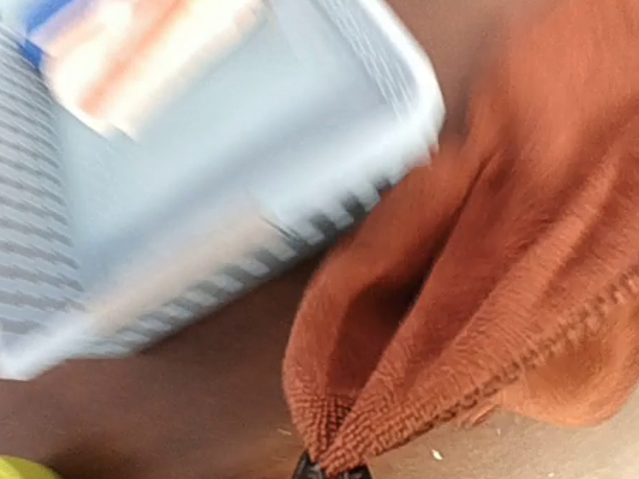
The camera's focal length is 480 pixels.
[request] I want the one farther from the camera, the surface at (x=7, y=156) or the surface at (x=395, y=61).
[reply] surface at (x=7, y=156)
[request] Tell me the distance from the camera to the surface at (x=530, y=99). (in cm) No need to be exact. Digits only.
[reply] 20
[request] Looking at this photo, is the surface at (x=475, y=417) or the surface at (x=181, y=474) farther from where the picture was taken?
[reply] surface at (x=181, y=474)
